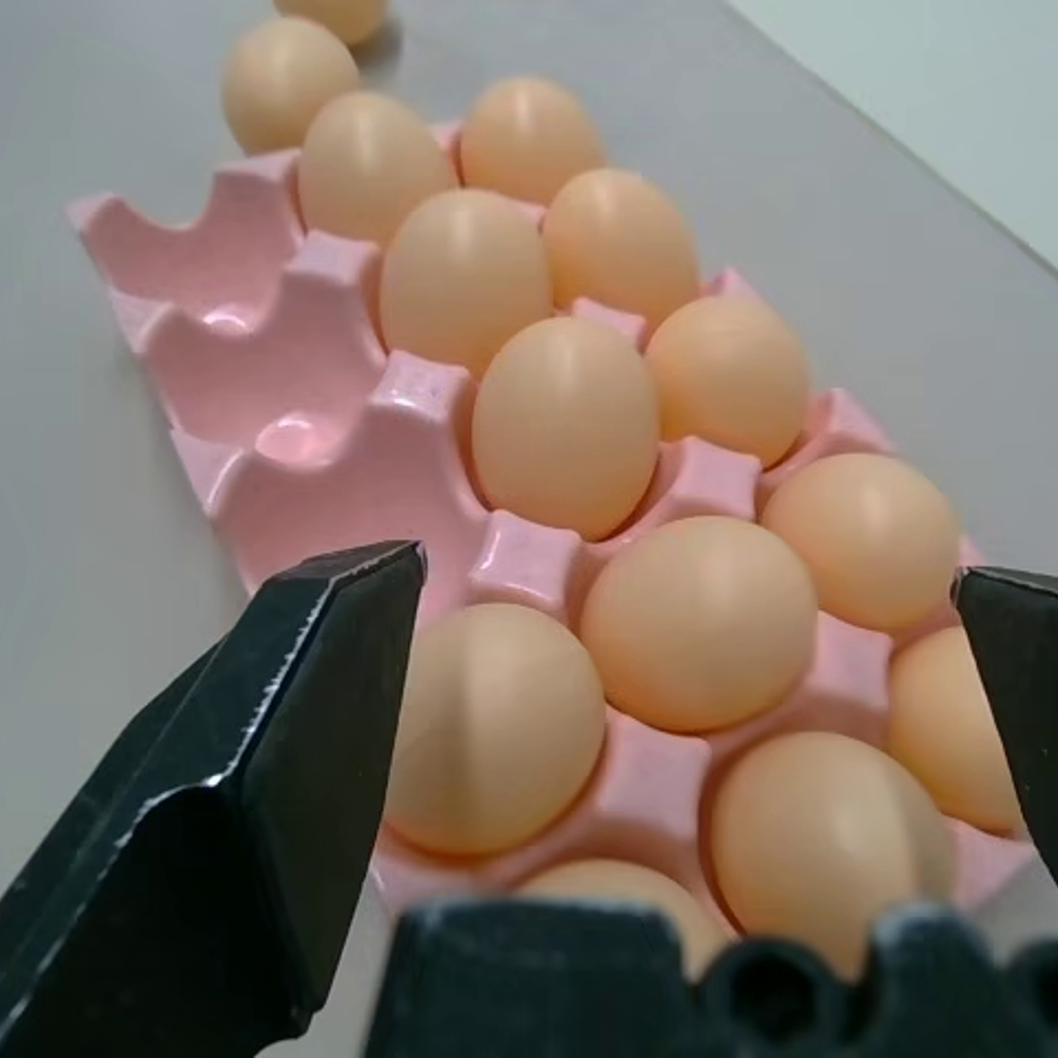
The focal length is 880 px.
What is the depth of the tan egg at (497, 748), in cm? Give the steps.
Actual size ≈ 3.8 cm
Opposite edges: (479, 852), (522, 607)
Size in pixels = sqrt((522 - 479)^2 + (852 - 607)^2) = 249 px
Depth = focal length * actual size / size in pixels = 880 * 3.8 / 249 = 13.4 cm
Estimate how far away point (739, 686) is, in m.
0.15
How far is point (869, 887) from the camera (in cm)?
13.0
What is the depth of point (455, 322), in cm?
18.5
